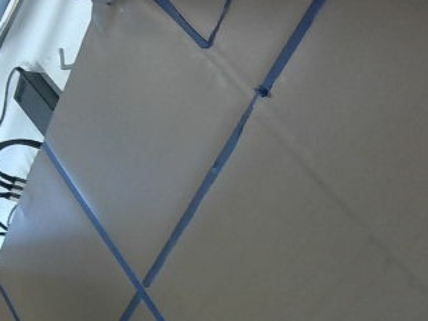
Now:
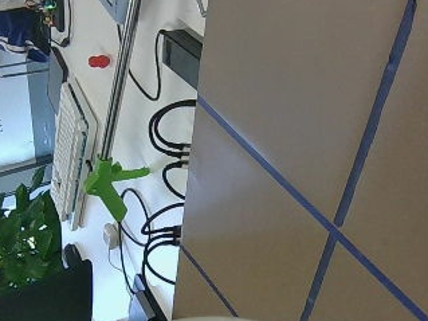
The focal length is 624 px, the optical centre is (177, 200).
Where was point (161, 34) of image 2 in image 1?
[17, 71]
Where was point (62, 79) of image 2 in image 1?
out of view
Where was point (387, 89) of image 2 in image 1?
[207, 186]
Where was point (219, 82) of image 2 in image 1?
[67, 136]
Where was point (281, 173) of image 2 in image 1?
[105, 230]
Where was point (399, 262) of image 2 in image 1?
out of view
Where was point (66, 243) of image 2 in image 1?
out of view
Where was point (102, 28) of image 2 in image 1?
out of view
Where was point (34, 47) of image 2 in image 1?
out of view
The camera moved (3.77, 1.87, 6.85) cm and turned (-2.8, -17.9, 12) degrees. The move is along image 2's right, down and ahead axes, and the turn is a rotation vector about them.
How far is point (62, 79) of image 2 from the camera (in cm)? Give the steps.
In image 1: out of view, so can't triangulate
Depth by eye: about 131.9 cm
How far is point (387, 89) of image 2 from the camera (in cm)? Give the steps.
In image 1: (207, 186)
Lens distortion: small
With the camera's turn undone = (207, 186) rotated by (2.8, 17.9, -12) degrees = (404, 126)
Disparity in y = 126 - 89 = 37 px
Pixels from centre = 126 - 200 = -74 px
Depth = (focal length * move down - pixels from centre * move ahead) / disparity = (624 * 1.87 - (-74) * 6.85) / 37 = (1166.88 - (-506.9)) / 37 = 1673.78 / 37 = 45.2 cm
